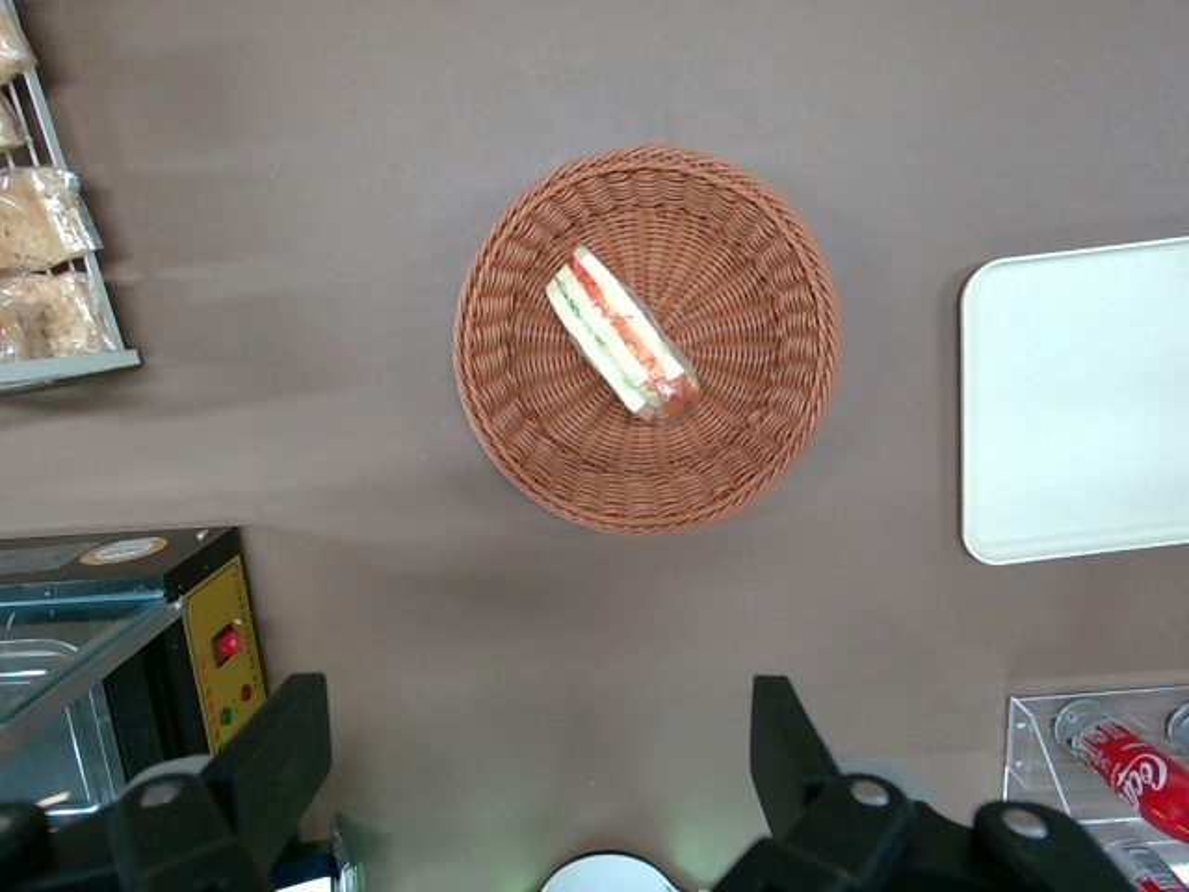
> What does the basket located at [744, 472] measure across?
about 11.4 inches
> For this image, determine the depth of the sandwich located at [623, 339].
about 19.7 inches
> I need the actual distance from the sandwich located at [623, 339] to the basket located at [744, 472], not the on-screen one.
about 6.3 inches
